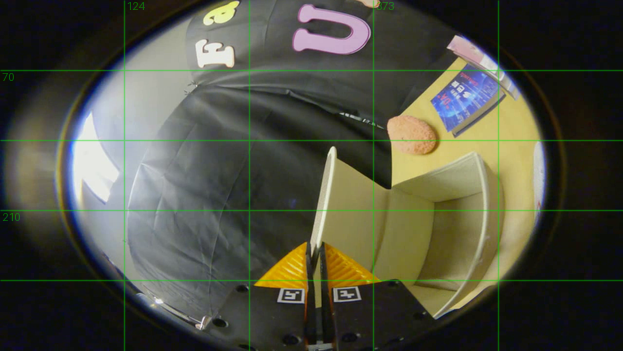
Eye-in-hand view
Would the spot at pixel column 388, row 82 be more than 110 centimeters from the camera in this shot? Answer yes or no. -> no
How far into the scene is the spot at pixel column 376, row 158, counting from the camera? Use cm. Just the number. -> 76
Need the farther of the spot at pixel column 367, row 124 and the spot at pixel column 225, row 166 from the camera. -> spot at pixel column 367, row 124
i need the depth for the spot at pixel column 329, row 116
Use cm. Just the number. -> 78
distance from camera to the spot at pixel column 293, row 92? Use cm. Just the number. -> 76
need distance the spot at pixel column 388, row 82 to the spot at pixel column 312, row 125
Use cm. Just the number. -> 46
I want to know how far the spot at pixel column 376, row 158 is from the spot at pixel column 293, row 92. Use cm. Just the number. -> 62
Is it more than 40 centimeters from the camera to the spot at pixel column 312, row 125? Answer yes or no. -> yes
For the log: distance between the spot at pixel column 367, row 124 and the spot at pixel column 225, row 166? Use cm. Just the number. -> 76
